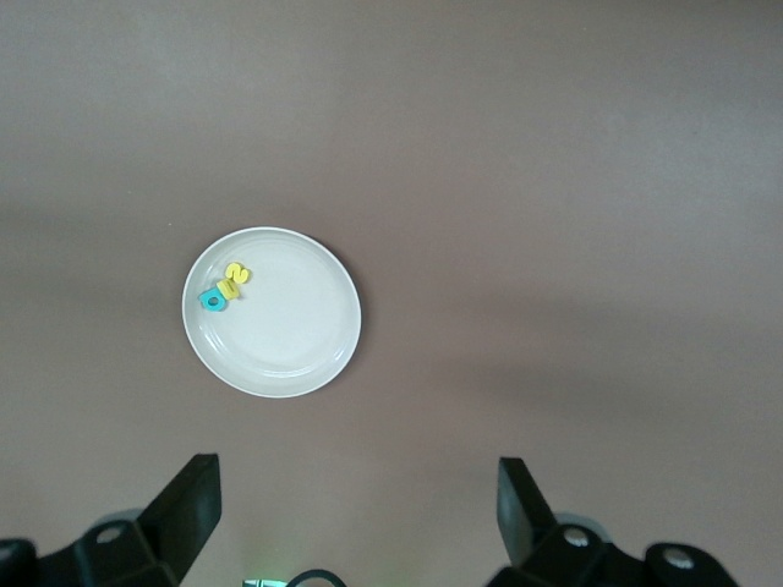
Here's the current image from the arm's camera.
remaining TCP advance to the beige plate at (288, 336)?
39.0 centimeters
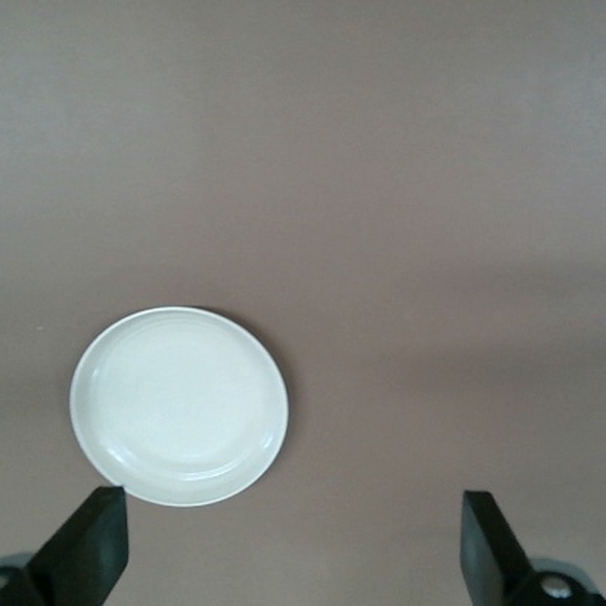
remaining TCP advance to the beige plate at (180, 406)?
37.9 centimeters
